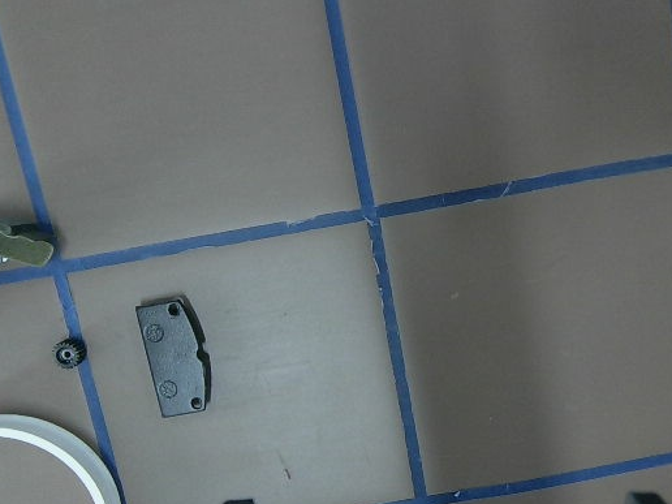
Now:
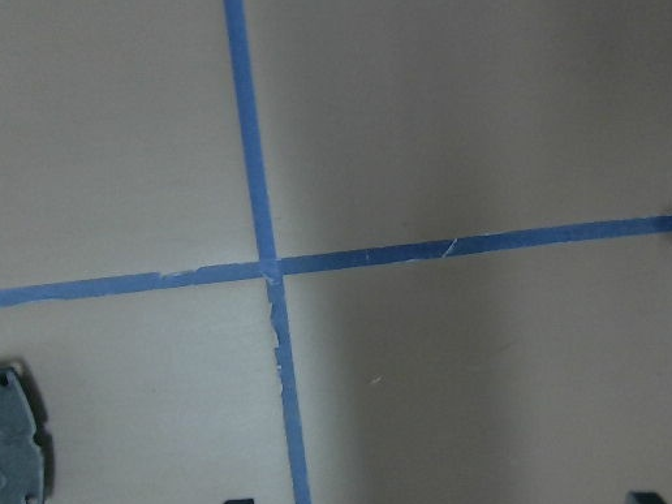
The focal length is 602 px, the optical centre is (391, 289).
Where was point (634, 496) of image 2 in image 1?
on the gripper
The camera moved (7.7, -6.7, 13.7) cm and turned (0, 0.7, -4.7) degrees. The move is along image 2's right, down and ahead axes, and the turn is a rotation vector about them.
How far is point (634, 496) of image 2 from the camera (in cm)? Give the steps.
In image 1: it moves with the camera, so can't triangulate
Estimated depth ≈ 14.0 cm
